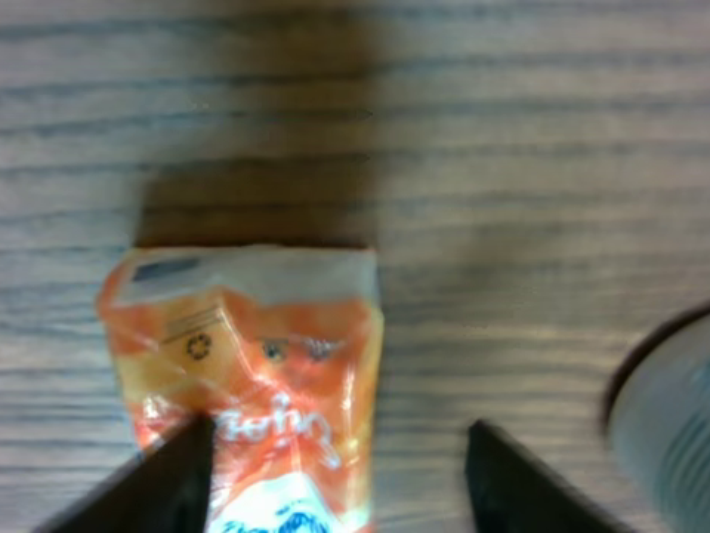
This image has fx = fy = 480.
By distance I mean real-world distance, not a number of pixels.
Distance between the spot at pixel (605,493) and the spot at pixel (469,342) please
~8.5 cm
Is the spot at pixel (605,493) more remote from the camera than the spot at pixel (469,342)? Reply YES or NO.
YES
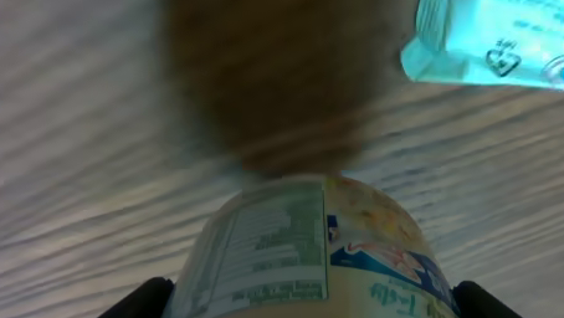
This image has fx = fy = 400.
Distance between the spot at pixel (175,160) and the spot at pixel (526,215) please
~14.0 cm
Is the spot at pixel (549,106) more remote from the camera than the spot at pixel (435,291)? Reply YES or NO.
YES
